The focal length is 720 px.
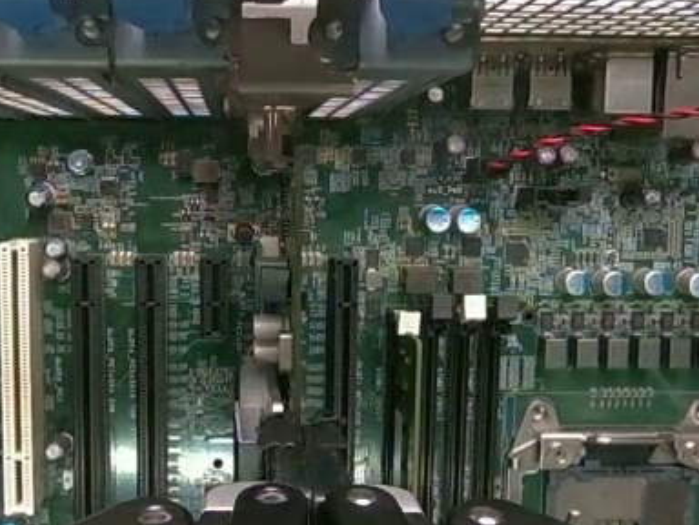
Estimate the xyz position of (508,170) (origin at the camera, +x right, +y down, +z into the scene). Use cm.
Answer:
(5.0, -2.9, 23.5)

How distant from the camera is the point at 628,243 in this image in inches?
9.77

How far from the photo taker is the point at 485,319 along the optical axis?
23.3cm

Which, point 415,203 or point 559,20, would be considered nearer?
point 559,20

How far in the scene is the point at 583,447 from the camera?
0.25 metres

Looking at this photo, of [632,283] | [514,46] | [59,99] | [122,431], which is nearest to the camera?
[59,99]

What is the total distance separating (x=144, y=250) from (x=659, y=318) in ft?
0.56

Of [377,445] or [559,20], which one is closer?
[559,20]

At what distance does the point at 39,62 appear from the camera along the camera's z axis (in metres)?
0.11

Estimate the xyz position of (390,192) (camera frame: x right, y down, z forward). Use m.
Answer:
(0.013, -0.023, 0.235)

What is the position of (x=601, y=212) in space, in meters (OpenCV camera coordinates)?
(0.082, -0.017, 0.246)

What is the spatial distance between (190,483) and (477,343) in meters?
0.10

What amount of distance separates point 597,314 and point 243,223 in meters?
0.12

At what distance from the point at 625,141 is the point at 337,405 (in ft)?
0.42

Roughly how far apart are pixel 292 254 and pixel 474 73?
0.08m

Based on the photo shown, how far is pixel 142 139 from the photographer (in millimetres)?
221

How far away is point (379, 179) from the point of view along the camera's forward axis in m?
0.23

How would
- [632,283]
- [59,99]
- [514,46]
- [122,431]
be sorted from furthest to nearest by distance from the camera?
[632,283], [122,431], [514,46], [59,99]

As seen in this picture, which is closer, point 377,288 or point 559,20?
point 559,20

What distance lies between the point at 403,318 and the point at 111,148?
0.345 feet

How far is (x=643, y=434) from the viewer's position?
252 millimetres

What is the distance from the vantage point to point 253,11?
0.384 feet

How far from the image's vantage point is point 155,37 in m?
0.12
